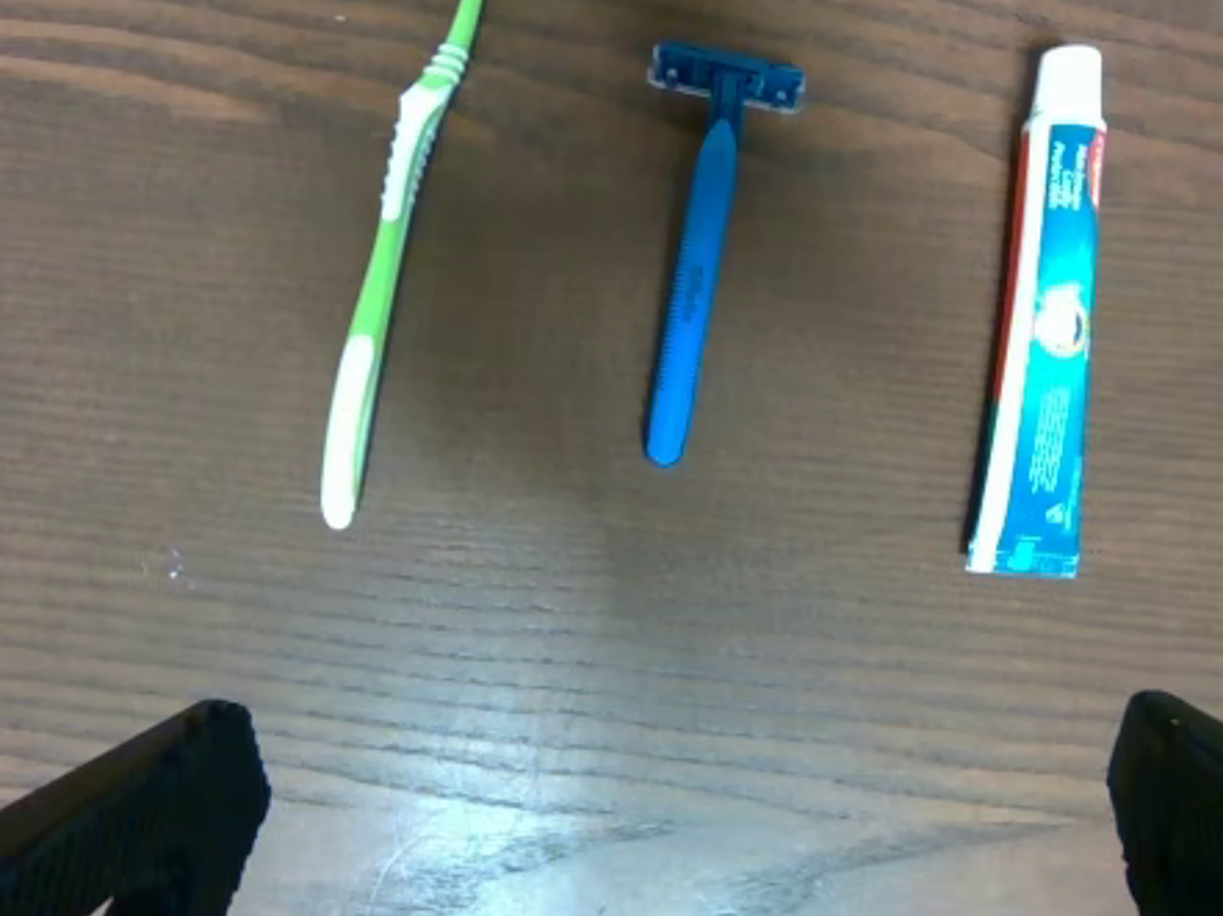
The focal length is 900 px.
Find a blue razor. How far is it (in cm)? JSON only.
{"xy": [734, 78], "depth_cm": 24.2}
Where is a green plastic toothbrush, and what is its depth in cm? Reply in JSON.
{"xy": [347, 435], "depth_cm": 22.8}
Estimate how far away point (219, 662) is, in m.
0.233
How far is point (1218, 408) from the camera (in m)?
0.261
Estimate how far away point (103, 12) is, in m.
0.239
